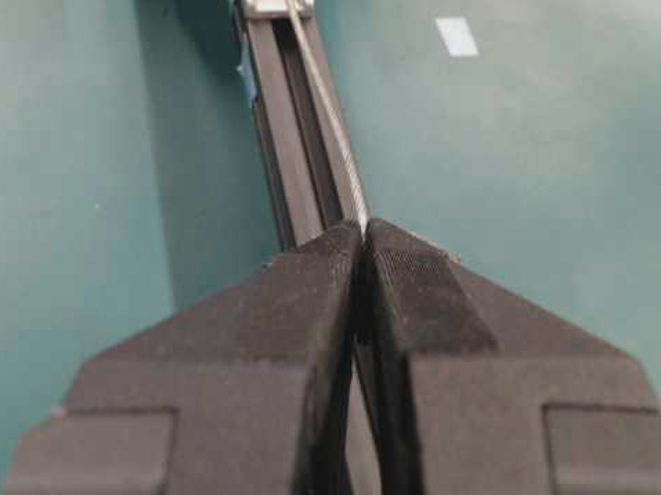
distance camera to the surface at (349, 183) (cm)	21.1
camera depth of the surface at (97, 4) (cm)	28.4
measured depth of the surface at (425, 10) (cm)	30.3
